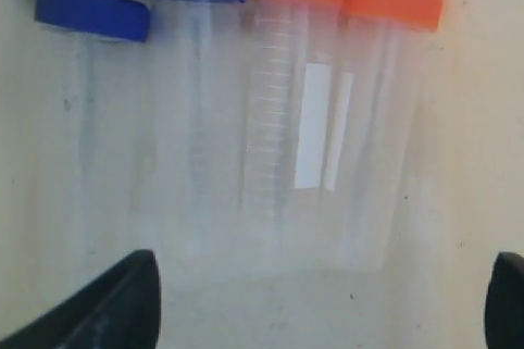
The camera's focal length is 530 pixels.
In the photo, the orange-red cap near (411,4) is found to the right of the gripper.
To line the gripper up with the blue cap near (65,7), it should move 8.1 centimetres to the left and 5.5 centimetres up.
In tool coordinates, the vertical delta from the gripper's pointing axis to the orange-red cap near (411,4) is 5.4 centimetres up.
